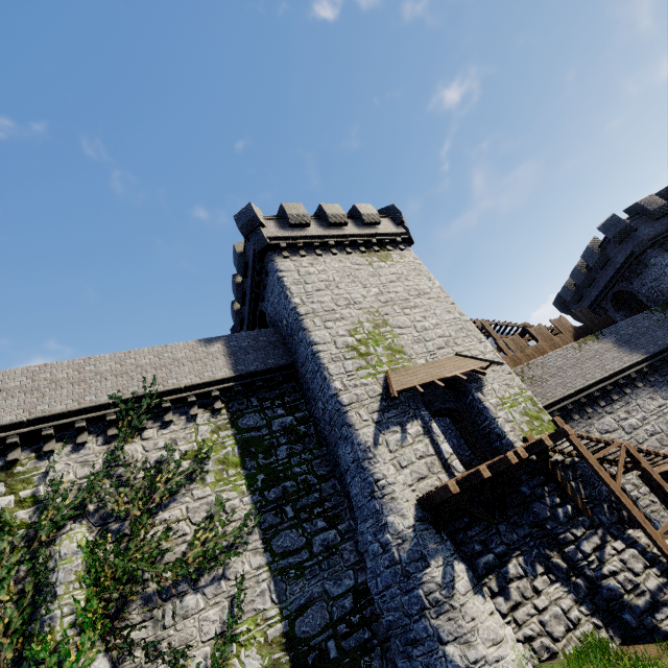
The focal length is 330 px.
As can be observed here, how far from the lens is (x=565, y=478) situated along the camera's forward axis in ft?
44.3

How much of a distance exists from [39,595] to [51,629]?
120 cm

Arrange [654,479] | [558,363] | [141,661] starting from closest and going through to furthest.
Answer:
[141,661] < [654,479] < [558,363]

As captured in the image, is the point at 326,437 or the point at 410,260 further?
the point at 410,260

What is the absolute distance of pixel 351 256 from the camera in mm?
19953

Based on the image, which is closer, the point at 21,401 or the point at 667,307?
the point at 21,401

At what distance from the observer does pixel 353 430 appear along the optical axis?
12.7 m

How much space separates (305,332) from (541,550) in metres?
12.0

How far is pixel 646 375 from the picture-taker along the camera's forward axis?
1998 centimetres

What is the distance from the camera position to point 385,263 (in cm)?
2036

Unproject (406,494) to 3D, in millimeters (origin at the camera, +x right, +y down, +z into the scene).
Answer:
(2481, 5479, 11422)

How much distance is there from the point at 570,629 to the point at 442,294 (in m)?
14.8

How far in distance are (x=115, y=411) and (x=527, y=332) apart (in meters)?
24.4

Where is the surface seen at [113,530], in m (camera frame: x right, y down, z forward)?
(-7.49, 6.67, 11.33)

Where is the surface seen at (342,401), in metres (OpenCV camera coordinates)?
(0.36, 2.70, 13.39)

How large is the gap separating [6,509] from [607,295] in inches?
1525

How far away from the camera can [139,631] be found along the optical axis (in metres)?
9.97

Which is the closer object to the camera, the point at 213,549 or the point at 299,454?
the point at 213,549

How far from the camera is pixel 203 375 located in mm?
15305

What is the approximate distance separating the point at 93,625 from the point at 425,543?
9.89 meters

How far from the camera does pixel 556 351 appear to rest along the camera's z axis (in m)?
20.5

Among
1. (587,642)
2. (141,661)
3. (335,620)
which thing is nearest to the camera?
(587,642)

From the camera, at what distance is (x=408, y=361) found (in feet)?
51.2
